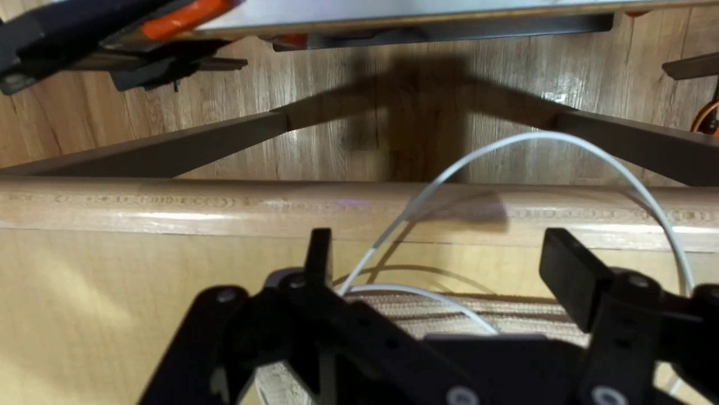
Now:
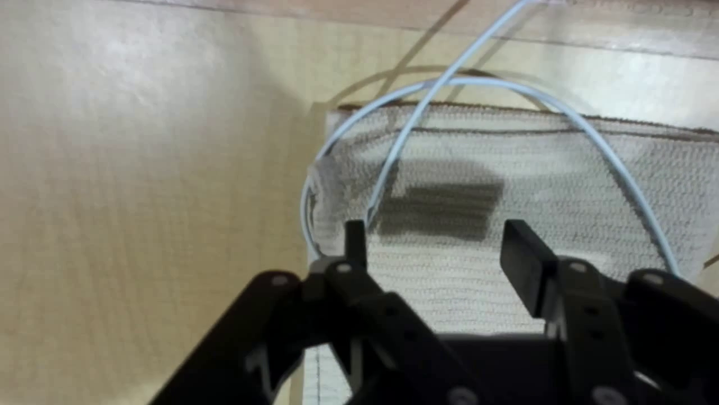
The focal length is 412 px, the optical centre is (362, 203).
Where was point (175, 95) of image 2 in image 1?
[158, 292]
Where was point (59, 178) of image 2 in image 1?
[79, 353]
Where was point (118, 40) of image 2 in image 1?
[115, 258]
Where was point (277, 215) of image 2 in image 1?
hidden
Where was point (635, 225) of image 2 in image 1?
hidden
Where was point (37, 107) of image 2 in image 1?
[61, 305]
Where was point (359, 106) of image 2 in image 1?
hidden
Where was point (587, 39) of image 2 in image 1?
[464, 239]
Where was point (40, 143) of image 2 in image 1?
[64, 329]
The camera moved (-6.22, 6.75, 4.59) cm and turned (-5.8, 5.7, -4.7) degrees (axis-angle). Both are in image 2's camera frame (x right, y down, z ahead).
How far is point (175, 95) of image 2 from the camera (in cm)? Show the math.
In image 1: (158, 292)
Lens distortion: small
Without the rotation = (158, 292) rotated by (5.8, -5.7, 4.7) degrees = (102, 234)
Disparity in y = 234 - 95 = 139 px
Pixels from centre = 234 - 203 = 31 px
Depth = (focal length * move down - pixels from centre * move ahead) / disparity = (412 * 6.75 - 31 * 4.59) / 139 = (2781 - 142.29) / 139 = 2638.71 / 139 = 19.0 cm
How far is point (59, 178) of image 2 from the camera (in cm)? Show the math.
In image 1: (79, 353)
Lens distortion: small
Without the rotation = (79, 353) rotated by (5.8, -5.7, 4.7) degrees = (13, 291)
Disparity in y = 291 - 178 = 113 px
Pixels from centre = 291 - 203 = 88 px
Depth = (focal length * move down - pixels from centre * move ahead) / disparity = (412 * 6.75 - 88 * 4.59) / 113 = (2781 - 403.92) / 113 = 2377.08 / 113 = 21.0 cm
